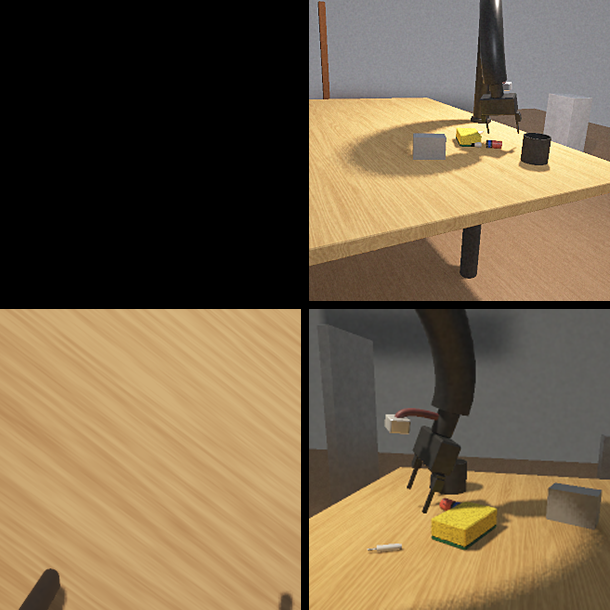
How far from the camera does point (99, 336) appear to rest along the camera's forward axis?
176 mm

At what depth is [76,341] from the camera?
176 mm

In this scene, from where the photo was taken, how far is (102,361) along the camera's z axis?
176mm

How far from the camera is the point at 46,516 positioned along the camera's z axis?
17.2 centimetres

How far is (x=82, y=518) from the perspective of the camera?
172 millimetres

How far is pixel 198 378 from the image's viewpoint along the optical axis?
6.98 inches

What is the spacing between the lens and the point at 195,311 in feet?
0.587

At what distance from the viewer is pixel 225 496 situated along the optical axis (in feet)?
0.575
